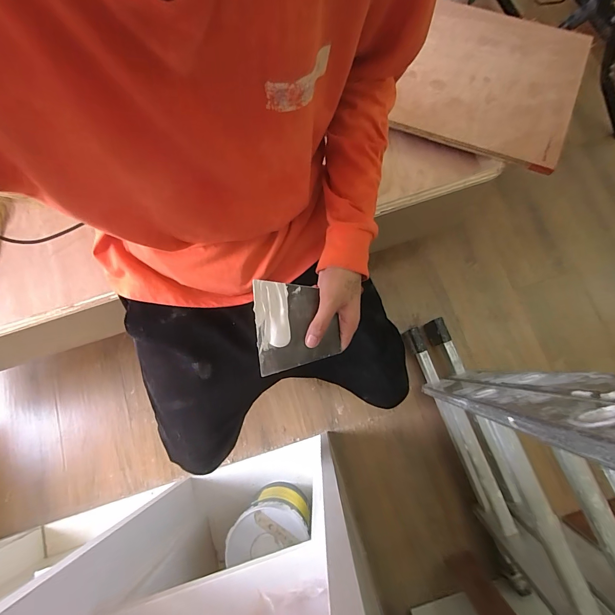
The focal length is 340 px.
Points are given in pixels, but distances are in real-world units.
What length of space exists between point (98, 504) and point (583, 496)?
108.0 centimetres

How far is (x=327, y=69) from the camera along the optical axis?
295 millimetres

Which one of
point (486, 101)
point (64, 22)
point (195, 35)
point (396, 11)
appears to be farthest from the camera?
point (486, 101)

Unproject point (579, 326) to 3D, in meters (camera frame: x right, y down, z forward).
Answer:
(0.767, 0.053, 0.951)

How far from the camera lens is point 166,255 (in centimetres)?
45.5

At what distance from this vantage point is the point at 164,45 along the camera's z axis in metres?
0.202

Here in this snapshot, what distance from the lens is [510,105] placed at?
62.0cm

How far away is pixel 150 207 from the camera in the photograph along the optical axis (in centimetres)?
32.4

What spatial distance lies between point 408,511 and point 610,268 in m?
0.897

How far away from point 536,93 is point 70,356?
1.307 metres

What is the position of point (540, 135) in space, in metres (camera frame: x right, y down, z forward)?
(0.422, -0.312, 0.610)

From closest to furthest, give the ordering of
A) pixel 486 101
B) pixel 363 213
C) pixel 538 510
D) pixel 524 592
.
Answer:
pixel 363 213
pixel 538 510
pixel 486 101
pixel 524 592

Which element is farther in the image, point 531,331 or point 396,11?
point 531,331

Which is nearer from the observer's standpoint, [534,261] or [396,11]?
[396,11]

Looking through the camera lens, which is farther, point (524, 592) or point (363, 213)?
point (524, 592)

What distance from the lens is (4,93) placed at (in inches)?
7.58

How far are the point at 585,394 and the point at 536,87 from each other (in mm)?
570

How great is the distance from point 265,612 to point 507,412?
0.418 metres

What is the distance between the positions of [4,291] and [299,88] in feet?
2.271

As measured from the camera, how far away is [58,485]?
930 millimetres

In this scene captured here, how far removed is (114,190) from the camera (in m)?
0.288

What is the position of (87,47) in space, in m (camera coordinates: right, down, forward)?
(-0.123, -0.146, 0.189)

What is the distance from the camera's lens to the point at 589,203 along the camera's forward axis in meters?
1.087
